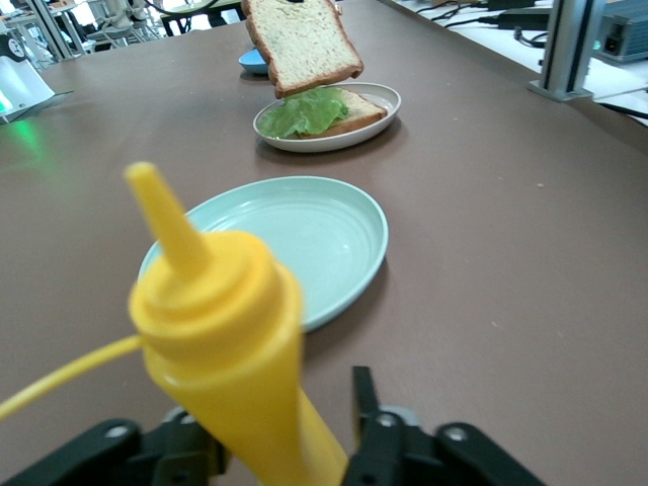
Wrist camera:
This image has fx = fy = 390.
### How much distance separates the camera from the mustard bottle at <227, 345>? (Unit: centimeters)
9 cm

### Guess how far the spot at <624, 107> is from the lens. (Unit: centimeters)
44 cm

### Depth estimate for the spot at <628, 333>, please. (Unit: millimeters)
227 mm

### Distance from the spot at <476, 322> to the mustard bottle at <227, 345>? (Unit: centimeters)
20 cm

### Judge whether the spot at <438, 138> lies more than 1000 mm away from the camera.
No

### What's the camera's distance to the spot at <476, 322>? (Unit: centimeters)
25 cm

